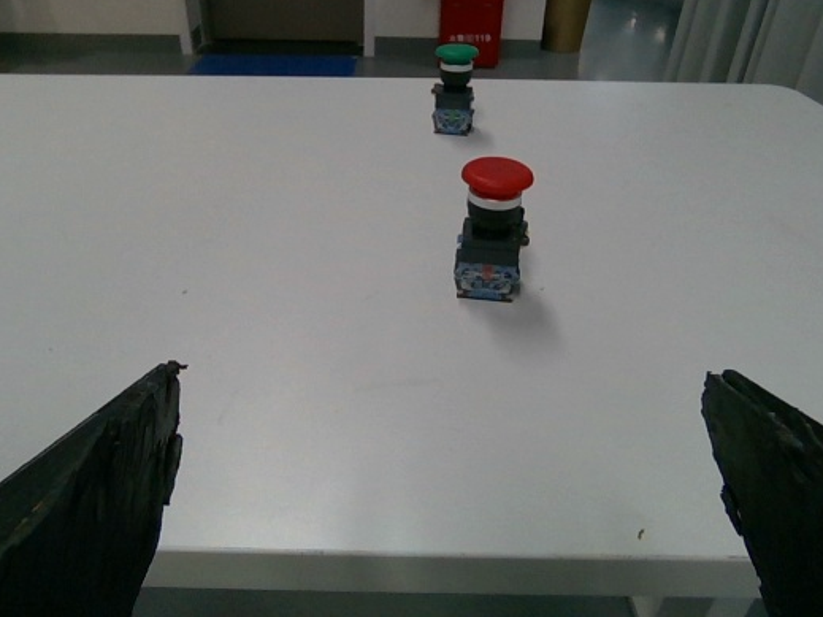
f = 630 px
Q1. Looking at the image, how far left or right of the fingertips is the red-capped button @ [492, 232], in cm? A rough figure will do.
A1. 5 centimetres right

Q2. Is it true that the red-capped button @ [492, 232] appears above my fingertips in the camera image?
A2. yes

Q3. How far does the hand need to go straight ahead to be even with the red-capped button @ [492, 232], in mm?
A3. 221 millimetres

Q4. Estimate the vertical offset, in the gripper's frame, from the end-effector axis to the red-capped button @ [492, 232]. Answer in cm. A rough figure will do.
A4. 9 centimetres down

